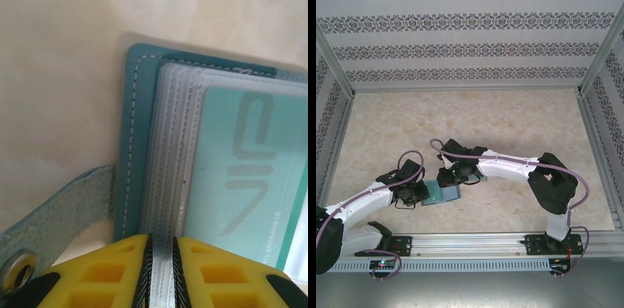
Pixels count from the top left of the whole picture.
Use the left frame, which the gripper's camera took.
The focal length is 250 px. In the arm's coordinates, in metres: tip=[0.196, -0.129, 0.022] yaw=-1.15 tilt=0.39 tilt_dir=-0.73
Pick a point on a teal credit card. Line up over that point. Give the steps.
Teal credit card: at (256, 179)
Going straight down, the gripper lands at: (163, 248)
Offset right in the image ≈ 0.037 m
Offset up in the image ≈ 0.024 m
Image right, in the arm's axes = (cos(yaw), sin(yaw)) = (cos(-1.15), sin(-1.15)) = (0.408, -0.913)
Image up, in the arm's axes = (-sin(yaw), cos(yaw)) = (0.913, 0.408)
Move = offset right × image right + offset up × image up = 0.037 × (0.408, -0.913) + 0.024 × (0.913, 0.408) = (0.037, -0.024) m
New position = tip + move = (0.196, -0.129) + (0.037, -0.024) = (0.233, -0.153) m
Distance to move = √(0.037² + (-0.024)²) = 0.044 m
Lined up before the move (within 0.02 m)? 0.044 ≥ 0.02, so no
